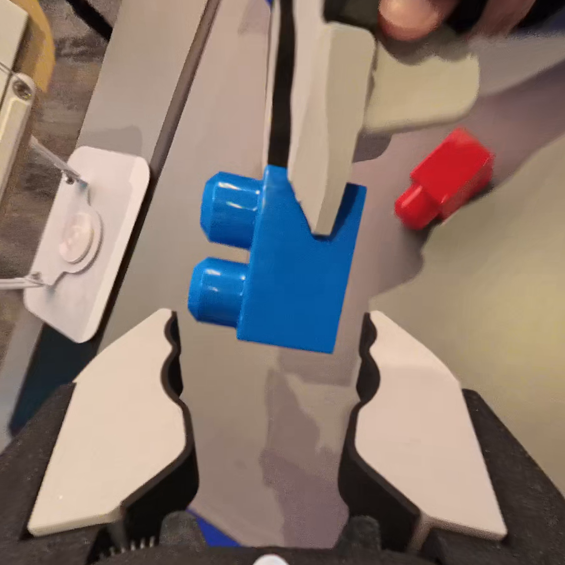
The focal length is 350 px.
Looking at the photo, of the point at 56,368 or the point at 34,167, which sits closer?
the point at 56,368

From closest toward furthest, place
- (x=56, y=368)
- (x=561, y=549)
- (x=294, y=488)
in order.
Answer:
(x=561, y=549) → (x=294, y=488) → (x=56, y=368)

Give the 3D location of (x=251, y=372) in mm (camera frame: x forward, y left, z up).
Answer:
(298, 28, -82)

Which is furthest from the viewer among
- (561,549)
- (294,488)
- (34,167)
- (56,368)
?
(34,167)

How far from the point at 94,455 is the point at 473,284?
24.5 cm

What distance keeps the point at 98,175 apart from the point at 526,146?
0.44 m

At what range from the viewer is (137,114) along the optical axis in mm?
445

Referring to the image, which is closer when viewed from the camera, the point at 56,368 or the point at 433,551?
the point at 433,551

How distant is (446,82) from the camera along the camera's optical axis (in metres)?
0.12

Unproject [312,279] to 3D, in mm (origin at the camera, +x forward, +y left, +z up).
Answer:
(128, -10, 0)

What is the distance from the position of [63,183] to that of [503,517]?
0.56 m

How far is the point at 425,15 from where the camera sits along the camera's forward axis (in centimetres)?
11.1

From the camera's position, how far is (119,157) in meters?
0.44

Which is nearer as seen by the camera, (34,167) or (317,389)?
(317,389)

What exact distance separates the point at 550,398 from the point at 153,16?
56.3cm

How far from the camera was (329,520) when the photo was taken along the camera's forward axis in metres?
0.24

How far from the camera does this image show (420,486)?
62 mm

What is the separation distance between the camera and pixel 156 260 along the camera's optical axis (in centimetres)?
38.0

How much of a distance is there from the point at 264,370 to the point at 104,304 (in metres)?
0.22

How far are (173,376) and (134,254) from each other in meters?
0.33

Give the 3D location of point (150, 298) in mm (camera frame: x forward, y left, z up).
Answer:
(372, 143, -21)

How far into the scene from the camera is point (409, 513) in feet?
0.19

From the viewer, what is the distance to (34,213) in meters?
1.90
